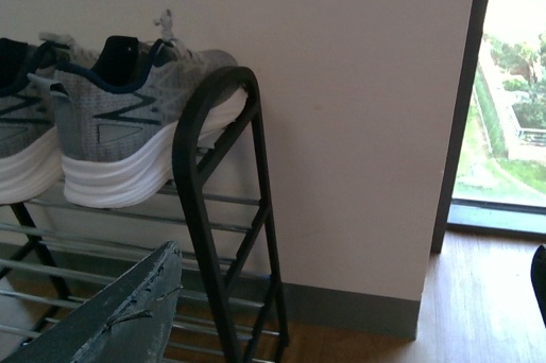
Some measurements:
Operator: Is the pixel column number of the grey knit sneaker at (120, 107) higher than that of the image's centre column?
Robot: No.
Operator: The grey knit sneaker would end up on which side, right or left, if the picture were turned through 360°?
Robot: Left.
